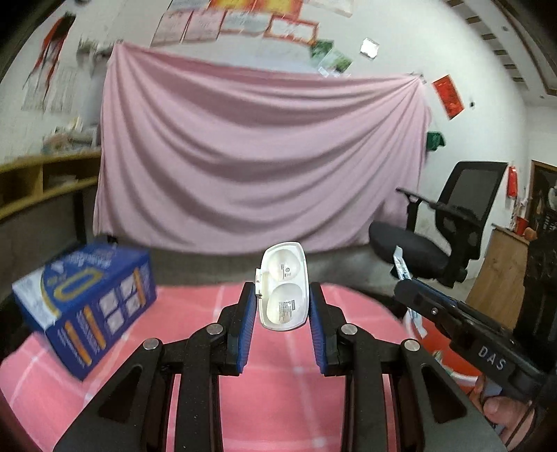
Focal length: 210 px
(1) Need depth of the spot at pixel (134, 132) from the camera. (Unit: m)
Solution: Estimated at 0.758 metres.
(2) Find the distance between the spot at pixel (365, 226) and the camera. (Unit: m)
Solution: 1.143 metres, roughly.
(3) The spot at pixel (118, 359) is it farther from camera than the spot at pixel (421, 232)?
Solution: nope
